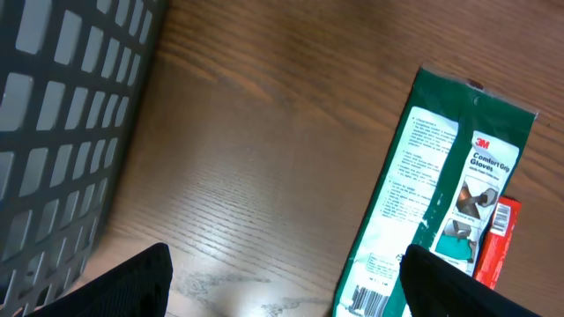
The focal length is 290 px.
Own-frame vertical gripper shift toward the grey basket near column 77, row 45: Up.
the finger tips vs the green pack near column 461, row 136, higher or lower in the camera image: Lower.
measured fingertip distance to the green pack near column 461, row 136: 27.3 cm.
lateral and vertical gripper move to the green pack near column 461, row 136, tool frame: Right by 18.1 cm, down by 3.5 cm.
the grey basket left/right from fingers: Left by 11.1 cm.
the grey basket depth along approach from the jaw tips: 9.3 cm.
